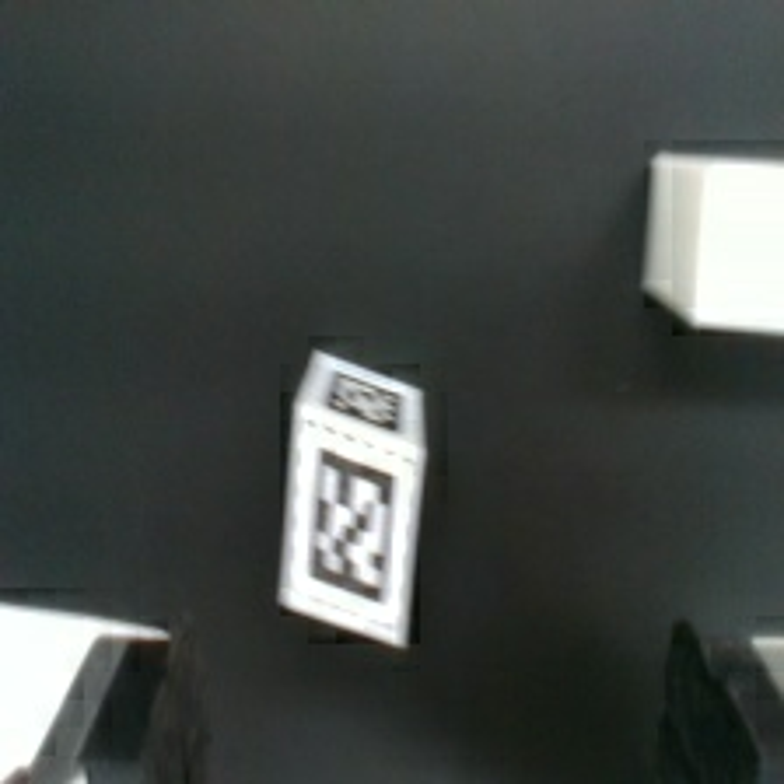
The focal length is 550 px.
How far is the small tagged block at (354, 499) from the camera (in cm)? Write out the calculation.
True span ≈ 3.2 cm
Opposite edges: (289, 493), (418, 506)
Span in pixels = √((418 − 289)² + (506 − 493)²) = 130 px
Depth = focal length × true span / span in pixels = 550 × 3.2 / 130 = 13.5 cm
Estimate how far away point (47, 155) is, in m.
0.157
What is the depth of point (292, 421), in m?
0.166
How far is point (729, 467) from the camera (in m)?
0.162
